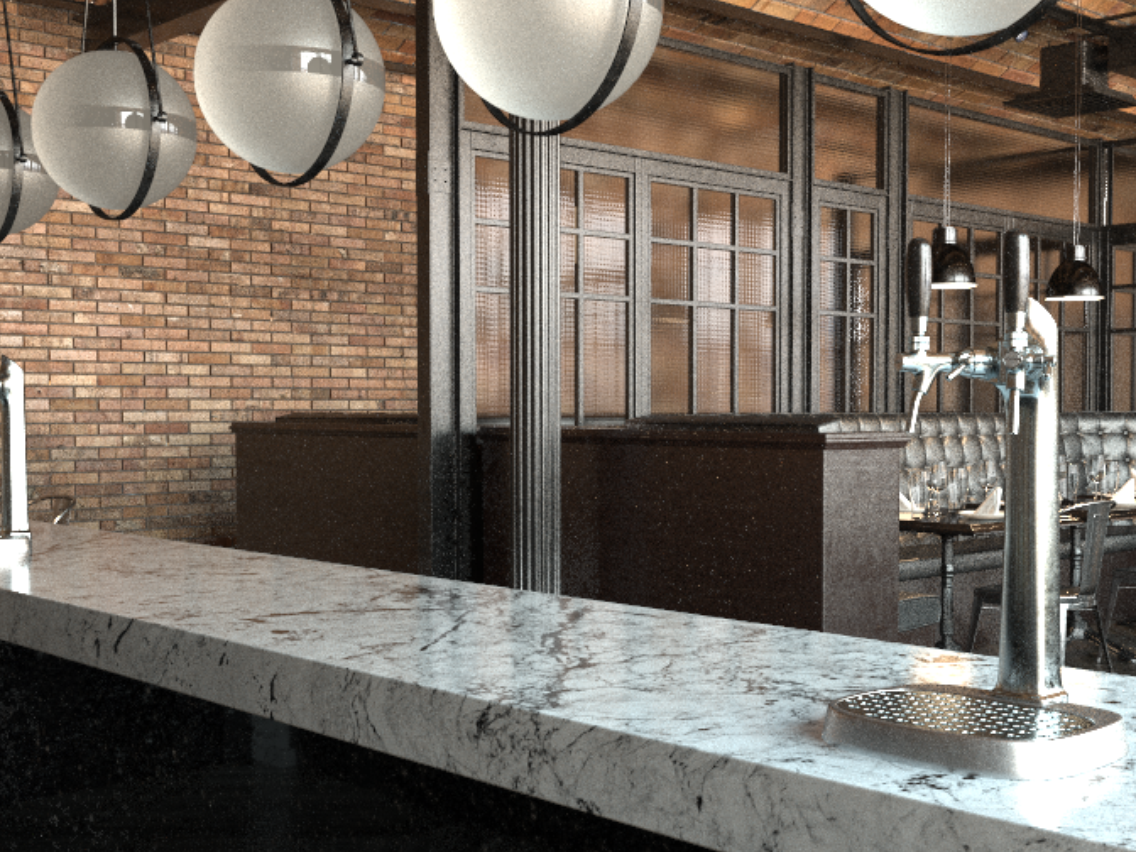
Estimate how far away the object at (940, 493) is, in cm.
669.4
